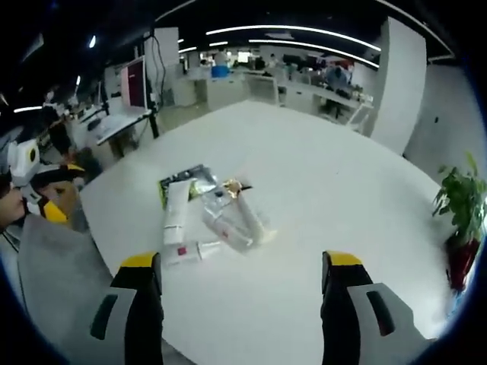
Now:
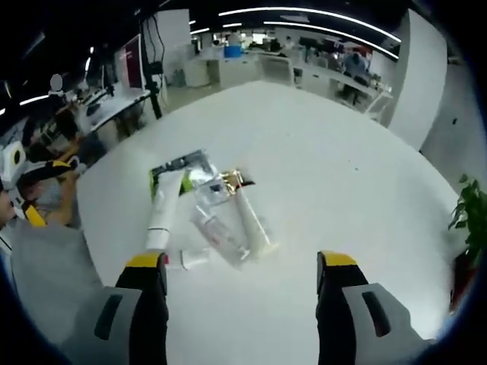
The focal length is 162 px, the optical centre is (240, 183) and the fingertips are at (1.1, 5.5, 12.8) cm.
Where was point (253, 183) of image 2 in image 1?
[251, 187]
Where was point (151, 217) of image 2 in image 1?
[165, 218]
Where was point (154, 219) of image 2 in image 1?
[168, 219]
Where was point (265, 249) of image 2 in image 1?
[267, 239]
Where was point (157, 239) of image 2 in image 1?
[174, 235]
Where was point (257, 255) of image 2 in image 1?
[260, 245]
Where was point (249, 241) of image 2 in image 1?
[251, 234]
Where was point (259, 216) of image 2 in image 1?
[259, 213]
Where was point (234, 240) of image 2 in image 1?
[241, 233]
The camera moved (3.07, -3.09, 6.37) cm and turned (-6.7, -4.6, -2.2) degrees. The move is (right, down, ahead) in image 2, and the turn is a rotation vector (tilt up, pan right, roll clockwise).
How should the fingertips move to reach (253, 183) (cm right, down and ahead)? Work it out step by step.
In image 1: (251, 187)
Lens distortion: small
Without the rotation = (251, 187) rotated by (6.7, 4.6, 2.2) degrees = (264, 169)
Disparity in y = 169 - 183 = -14 px
Pixels from centre = 169 - 183 = -14 px
Depth = (focal length * move down - pixels from centre * move ahead) / disparity = (162 * (-3.09) - (-14) * 6.37) / (-14) = (-500.58 - (-89.18)) / (-14) = -411.4 / (-14) = 29.4 cm
Right of the camera = (x - centre x) * depth / focal length = (253 - 240) * 29.4 / 162 = 2.4 cm
Down from the camera = (y - centre y) * depth / focal length = (183 - 183) * 29.4 / 162 = 0.0 cm
From the fingertips = (right, down, depth) - fingertips = (2.4, 0.0, 29.4) - (1.1, 5.5, 12.8) = (1.3, -5.5, 16.6) cm
If I closed now, would that point be between the fingertips? no
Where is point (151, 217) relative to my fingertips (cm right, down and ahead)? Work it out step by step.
In image 1: (165, 218)
Lens distortion: too large to triangulate
Estimated depth ≈ 25.6 cm
Right of the camera ≈ -16.0 cm
Down from the camera ≈ 6.2 cm
From the fingertips = (right, down, depth) - fingertips = (-16.0, 6.2, 25.6) - (1.1, 5.5, 12.8) = (-17.1, 0.7, 12.8) cm
If I closed now, would that point be between the fingertips? no
